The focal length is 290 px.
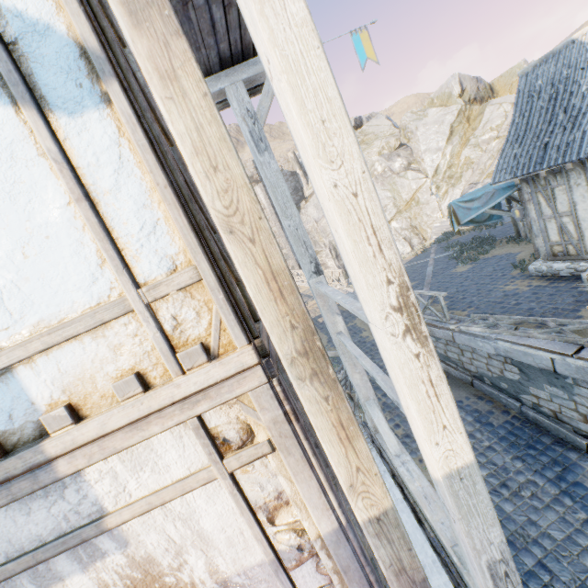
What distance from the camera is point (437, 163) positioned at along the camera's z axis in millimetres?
28859

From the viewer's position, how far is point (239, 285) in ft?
7.35

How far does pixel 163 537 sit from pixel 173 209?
2.13 m

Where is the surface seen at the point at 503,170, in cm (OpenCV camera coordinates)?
(679, -402, 955)

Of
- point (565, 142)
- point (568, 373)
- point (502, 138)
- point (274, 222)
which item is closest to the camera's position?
point (568, 373)

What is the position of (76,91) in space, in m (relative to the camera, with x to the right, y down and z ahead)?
(-1.14, -1.06, 1.54)

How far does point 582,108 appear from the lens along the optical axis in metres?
7.83

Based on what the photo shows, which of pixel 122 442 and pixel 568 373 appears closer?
pixel 122 442

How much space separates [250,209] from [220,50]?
3.25 meters

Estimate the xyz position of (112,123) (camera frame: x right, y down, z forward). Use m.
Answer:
(-0.97, -0.91, 1.58)

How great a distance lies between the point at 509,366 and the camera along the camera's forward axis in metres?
7.60

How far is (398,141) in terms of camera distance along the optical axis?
34.1 metres

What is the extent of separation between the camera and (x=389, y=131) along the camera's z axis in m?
35.6

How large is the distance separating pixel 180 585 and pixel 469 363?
9.28m

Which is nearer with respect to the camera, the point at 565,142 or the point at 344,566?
the point at 344,566

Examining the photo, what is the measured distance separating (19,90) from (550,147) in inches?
449

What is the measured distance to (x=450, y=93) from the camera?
29.5 metres

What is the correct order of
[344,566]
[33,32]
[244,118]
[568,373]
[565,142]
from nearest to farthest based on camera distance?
[33,32]
[344,566]
[244,118]
[568,373]
[565,142]

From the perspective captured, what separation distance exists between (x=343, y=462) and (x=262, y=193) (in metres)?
36.6

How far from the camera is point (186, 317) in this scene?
1.77m

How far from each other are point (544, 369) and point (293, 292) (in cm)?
785

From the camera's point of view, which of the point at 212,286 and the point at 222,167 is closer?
the point at 222,167

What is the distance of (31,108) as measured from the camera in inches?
58.9
